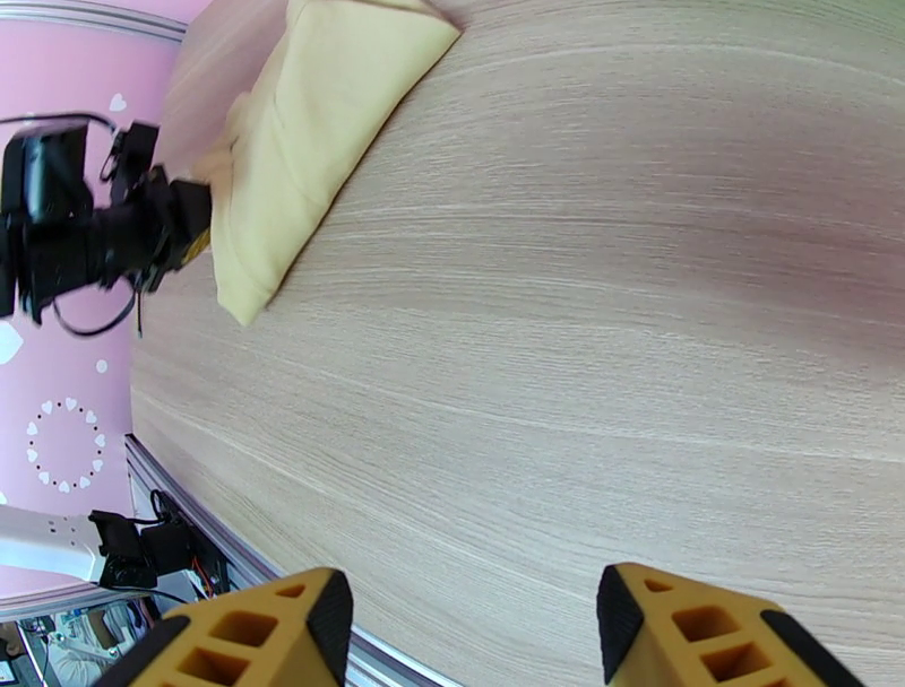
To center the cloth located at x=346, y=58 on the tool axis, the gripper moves 9cm to the left and 14cm up.
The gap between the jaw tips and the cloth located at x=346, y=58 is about 32cm.
